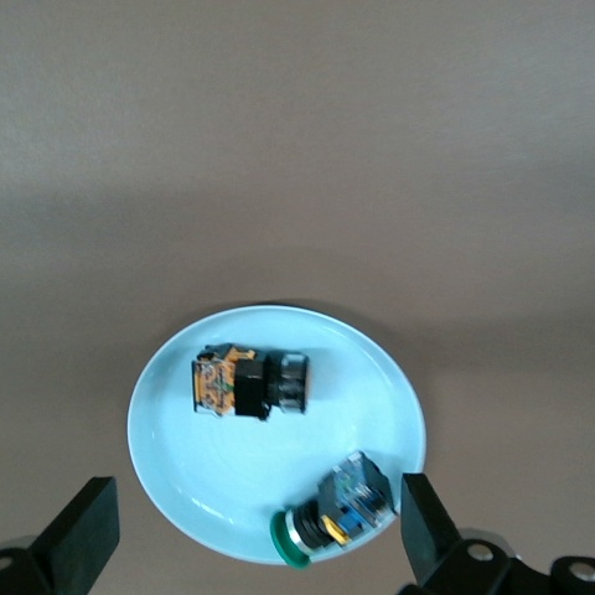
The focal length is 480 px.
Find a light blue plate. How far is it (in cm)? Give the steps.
Position in the image: (218, 474)
Edge pixels: (145, 488), (396, 367)
Span in pixels = √((396 - 145)² + (488 - 367)²) = 279 px
Real span ≈ 18.2 cm
Depth = focal length · real span / span in pixels = 480 · 18.2 / 279 = 31.3 cm
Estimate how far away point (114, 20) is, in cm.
25.0
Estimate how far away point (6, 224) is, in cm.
28.5
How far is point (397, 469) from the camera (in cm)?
30.9
